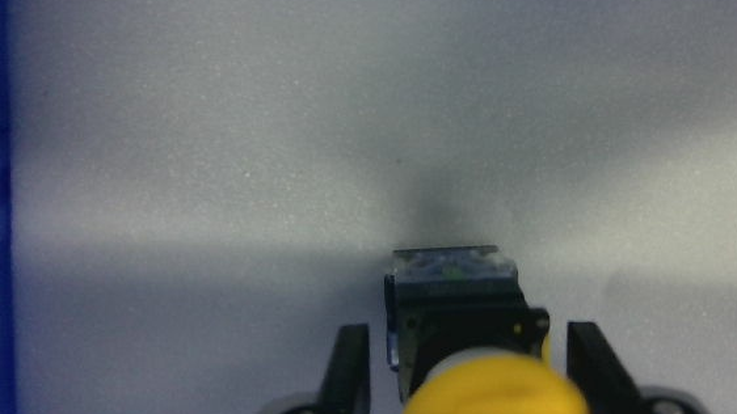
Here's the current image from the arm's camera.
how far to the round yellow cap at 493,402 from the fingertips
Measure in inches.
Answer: 2.0
